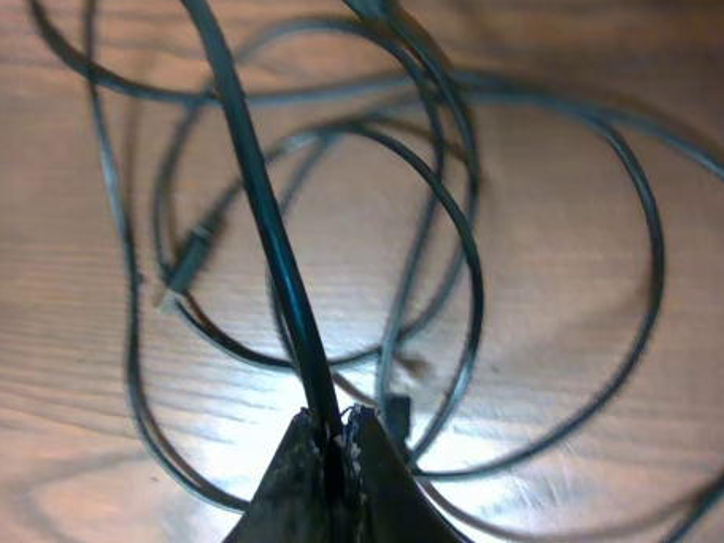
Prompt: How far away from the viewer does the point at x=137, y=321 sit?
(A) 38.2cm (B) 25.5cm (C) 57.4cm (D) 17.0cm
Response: (B)

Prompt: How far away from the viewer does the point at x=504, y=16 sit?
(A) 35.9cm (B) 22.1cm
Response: (B)

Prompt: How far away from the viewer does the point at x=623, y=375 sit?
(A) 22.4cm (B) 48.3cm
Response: (A)

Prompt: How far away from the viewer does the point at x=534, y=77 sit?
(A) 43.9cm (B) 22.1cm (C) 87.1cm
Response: (B)

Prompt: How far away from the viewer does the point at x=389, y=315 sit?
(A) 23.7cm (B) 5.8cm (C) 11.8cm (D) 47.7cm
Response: (A)

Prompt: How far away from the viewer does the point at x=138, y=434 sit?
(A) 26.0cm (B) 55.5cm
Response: (A)

